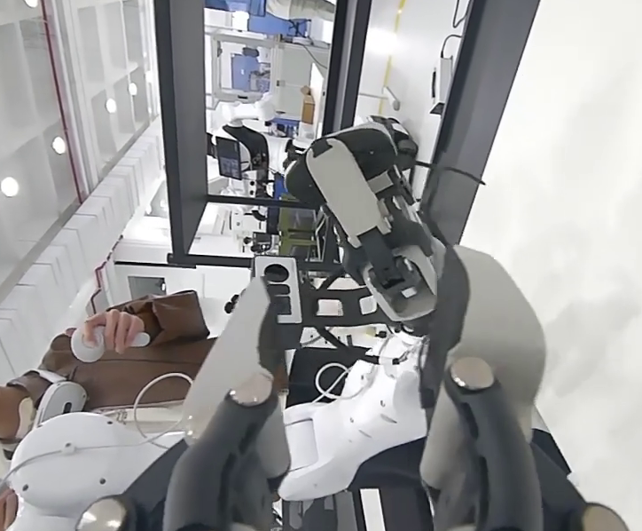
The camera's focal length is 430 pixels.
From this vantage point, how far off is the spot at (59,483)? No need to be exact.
0.5 meters

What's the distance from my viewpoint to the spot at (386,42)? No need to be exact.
2.6 meters

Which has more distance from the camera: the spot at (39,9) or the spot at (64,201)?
the spot at (64,201)

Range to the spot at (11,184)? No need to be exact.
3.9 meters

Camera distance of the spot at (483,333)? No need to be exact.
0.1 meters

